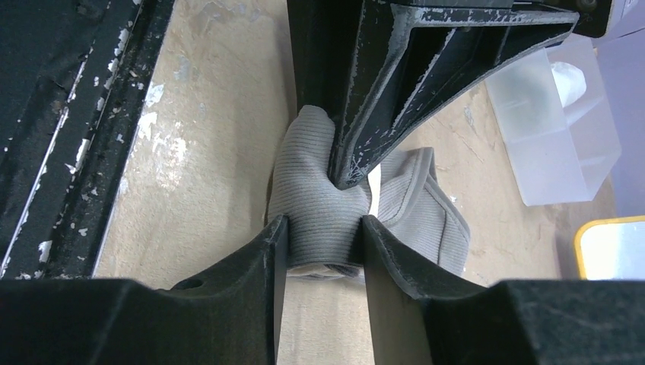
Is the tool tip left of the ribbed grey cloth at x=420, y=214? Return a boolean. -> true
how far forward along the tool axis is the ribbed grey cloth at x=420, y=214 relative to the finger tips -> approx. 0.034 metres
